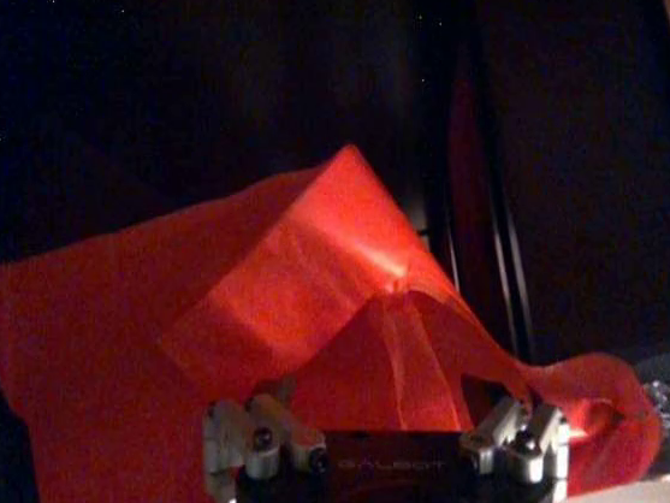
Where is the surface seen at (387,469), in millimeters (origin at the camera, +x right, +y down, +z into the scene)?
(18, 55, 130)

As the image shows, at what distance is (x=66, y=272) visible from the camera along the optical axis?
29.1cm

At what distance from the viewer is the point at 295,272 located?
219 mm

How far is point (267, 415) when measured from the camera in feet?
0.484

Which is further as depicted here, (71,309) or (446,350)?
(71,309)

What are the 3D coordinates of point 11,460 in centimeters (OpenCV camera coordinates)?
(-12.7, 6.2, 16.2)

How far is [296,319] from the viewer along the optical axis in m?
0.226

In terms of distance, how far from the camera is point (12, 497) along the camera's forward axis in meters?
0.162

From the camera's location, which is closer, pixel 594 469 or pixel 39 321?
pixel 594 469

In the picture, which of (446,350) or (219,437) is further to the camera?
(446,350)

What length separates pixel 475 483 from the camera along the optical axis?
0.125 meters

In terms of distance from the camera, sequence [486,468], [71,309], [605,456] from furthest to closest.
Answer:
[71,309] → [605,456] → [486,468]

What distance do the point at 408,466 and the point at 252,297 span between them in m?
0.116

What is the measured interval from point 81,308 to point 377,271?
0.210m

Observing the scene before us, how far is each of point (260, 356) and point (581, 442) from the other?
19.0 cm

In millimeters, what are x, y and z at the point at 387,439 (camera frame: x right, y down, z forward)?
(20, 52, 144)

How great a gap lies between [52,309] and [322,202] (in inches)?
8.21

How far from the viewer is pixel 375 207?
0.230 m

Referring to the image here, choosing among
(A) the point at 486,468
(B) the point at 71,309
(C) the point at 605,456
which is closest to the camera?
(A) the point at 486,468

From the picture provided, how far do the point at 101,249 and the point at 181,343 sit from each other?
0.395 ft

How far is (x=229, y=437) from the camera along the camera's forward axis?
0.145m

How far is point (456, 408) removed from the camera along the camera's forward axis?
210mm
